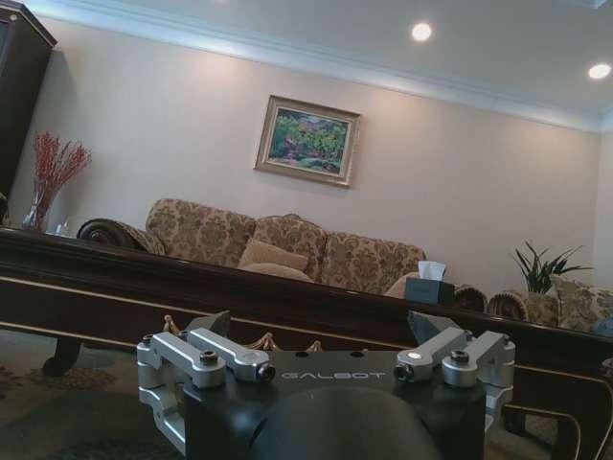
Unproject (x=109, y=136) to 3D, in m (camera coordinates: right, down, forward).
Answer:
(-1.525, -0.765, 2.947)

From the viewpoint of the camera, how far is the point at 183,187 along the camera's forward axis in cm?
294.3

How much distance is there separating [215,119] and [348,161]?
1.139m

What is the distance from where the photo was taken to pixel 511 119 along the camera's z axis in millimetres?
3282

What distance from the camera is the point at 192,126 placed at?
118.94 inches

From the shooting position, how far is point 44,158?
266.1cm

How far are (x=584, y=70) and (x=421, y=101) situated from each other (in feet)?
3.966

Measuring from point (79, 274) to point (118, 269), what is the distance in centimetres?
8.5

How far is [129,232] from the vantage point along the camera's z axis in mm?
2012

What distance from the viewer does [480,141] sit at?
3.223 metres

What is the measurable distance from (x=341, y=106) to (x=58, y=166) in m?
2.254

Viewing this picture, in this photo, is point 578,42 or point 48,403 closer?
point 48,403

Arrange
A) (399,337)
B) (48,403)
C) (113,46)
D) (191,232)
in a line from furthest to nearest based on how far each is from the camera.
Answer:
(113,46), (191,232), (48,403), (399,337)

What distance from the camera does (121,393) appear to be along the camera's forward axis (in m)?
1.343

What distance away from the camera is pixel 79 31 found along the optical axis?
3.046 metres

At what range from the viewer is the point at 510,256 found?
309.7 centimetres

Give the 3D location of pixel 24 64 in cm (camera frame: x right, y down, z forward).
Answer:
(-203.5, -123.5, 271.7)

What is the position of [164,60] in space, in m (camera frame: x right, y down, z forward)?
(-1.142, -1.427, 3.078)

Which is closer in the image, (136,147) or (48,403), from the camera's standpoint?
(48,403)

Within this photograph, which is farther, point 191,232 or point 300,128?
point 300,128

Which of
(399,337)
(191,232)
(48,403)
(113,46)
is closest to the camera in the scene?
(399,337)

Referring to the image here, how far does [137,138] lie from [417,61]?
2377 mm

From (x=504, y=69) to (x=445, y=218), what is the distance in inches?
50.85
